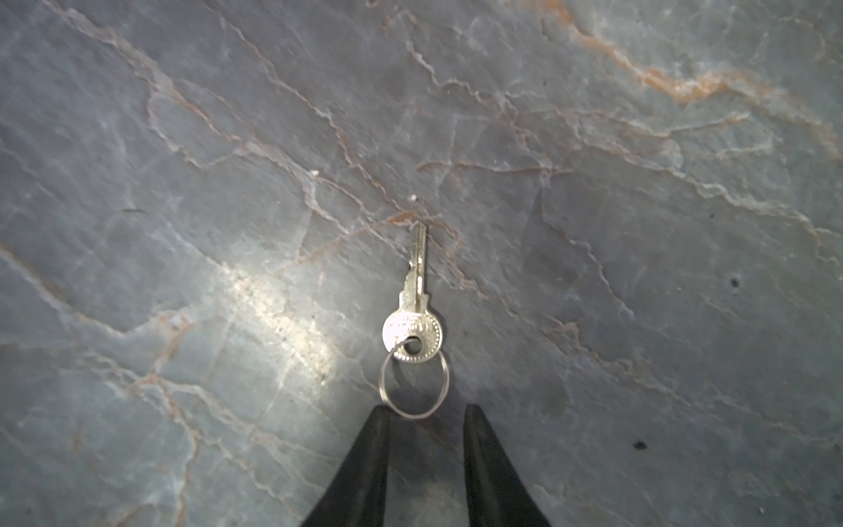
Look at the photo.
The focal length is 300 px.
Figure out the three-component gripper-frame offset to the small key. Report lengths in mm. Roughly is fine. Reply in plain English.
To get to the small key: 4mm to the left, 23mm up and 18mm forward.
